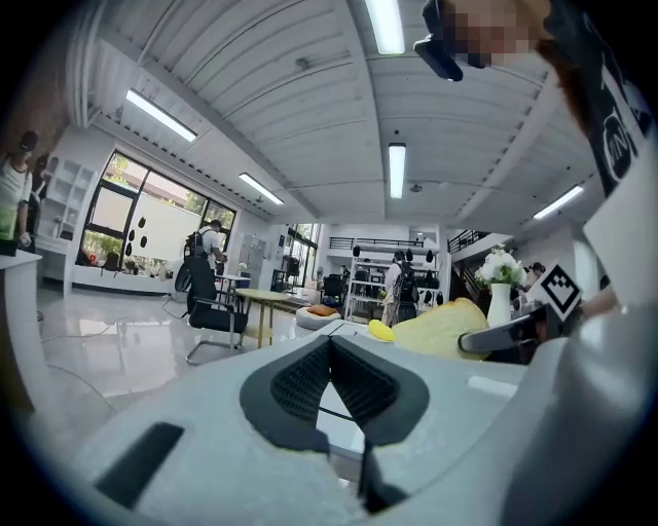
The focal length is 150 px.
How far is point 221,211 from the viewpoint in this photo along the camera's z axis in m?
3.819

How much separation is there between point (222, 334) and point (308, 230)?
4.005m

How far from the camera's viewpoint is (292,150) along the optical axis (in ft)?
7.230

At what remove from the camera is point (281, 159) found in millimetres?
2441

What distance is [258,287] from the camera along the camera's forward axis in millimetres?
4459

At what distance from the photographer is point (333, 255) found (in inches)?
208.53

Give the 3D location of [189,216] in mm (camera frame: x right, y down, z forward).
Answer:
(-3424, -1054, 2996)

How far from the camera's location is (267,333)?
1.632 m

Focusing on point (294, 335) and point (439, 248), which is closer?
point (294, 335)

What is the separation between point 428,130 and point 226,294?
3.218 metres

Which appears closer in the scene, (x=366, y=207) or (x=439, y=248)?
(x=439, y=248)

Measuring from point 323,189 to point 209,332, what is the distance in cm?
345.9

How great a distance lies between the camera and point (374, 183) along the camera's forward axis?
2784mm

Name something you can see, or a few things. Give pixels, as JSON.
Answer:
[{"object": "bread", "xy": [443, 331]}]

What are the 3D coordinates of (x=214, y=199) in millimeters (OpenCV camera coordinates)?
(-3095, -1606, 3500)

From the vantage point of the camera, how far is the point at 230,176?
9.854 ft

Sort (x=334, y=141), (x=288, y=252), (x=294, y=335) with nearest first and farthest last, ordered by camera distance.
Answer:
(x=334, y=141) → (x=294, y=335) → (x=288, y=252)

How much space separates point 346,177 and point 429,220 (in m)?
2.403
